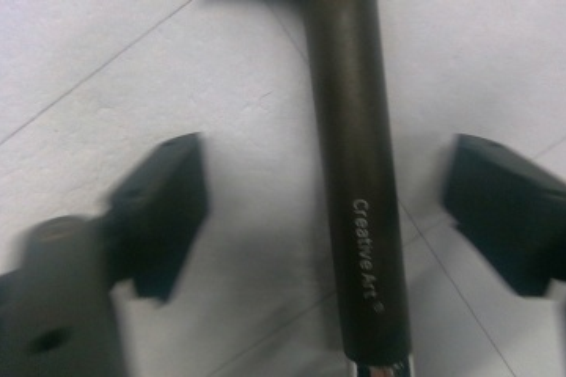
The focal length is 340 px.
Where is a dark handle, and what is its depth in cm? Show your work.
Position in the image: (360, 195)
Edges: (327, 190), (394, 183)
Size in the image = √((394 - 327)² + (190 - 183)²) = 67 px
True size ≈ 1.7 cm
Distance from the camera = focal length × true size / size in the image = 340 × 1.7 / 67 = 8.6 cm
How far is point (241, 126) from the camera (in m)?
0.098
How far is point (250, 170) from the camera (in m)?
0.100
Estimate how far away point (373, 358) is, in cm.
8.7
